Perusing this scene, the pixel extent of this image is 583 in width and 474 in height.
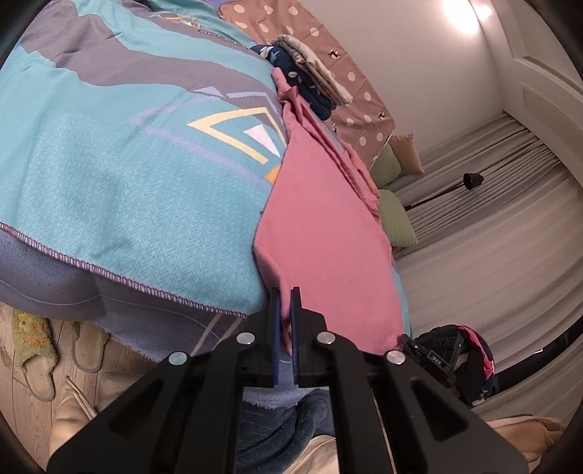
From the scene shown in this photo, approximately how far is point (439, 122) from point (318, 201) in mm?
2102

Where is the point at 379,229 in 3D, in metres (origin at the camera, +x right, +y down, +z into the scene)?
(0.210, -0.019, 0.493)

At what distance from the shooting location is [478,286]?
1070 millimetres

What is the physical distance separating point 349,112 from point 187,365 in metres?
1.542

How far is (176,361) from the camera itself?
0.063 m

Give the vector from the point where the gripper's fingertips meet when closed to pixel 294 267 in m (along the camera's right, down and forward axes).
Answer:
(0.005, -0.014, 0.031)

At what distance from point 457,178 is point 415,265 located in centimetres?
84.4

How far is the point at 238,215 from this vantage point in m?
0.134

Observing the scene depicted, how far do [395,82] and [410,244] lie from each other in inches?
48.85

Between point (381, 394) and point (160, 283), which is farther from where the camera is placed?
point (160, 283)

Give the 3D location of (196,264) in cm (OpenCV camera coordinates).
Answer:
(-4.4, 1.3, 10.1)

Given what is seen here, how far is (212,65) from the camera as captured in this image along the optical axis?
252 mm

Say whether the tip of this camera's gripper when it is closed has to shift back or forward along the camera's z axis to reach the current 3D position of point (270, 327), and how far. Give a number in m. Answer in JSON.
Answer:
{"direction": "back", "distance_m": 0.042}

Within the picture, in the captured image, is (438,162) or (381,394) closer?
(381,394)

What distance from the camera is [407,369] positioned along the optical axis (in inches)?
2.32

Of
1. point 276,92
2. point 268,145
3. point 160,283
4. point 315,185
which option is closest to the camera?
point 160,283

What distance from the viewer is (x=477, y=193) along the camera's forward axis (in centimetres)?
125.5

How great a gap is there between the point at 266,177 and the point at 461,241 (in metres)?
1.670

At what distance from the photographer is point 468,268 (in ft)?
3.832

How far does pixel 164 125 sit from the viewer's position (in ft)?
0.408

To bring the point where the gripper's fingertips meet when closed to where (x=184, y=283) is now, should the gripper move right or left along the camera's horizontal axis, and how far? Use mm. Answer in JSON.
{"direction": "left", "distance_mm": 48}

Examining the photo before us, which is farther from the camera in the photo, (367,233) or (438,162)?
(438,162)

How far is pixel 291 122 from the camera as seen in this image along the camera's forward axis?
29.1 cm

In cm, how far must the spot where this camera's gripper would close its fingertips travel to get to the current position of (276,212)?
6.5

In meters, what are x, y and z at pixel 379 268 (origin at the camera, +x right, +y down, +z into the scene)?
(0.162, 0.055, 0.375)

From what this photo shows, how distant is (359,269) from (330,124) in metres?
1.121

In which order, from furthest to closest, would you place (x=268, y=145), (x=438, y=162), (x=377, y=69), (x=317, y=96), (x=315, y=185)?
(x=438, y=162) → (x=377, y=69) → (x=317, y=96) → (x=315, y=185) → (x=268, y=145)
